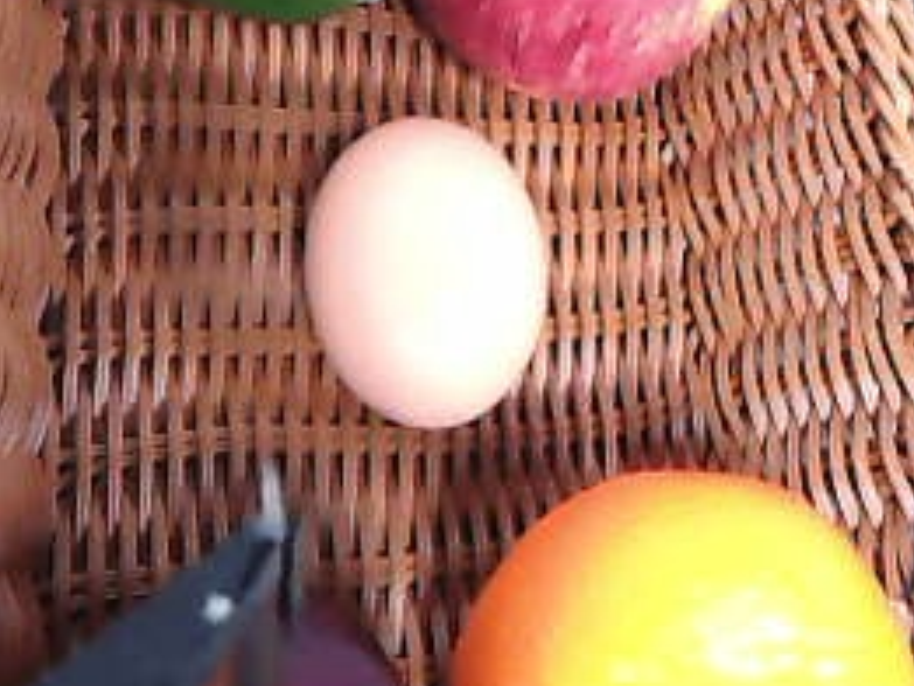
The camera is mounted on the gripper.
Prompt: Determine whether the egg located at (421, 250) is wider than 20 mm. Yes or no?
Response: yes

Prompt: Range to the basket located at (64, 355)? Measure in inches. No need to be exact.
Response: 11 in

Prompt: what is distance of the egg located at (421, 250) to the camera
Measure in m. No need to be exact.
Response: 0.28 m

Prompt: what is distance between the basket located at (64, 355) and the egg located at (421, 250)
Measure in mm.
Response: 68 mm

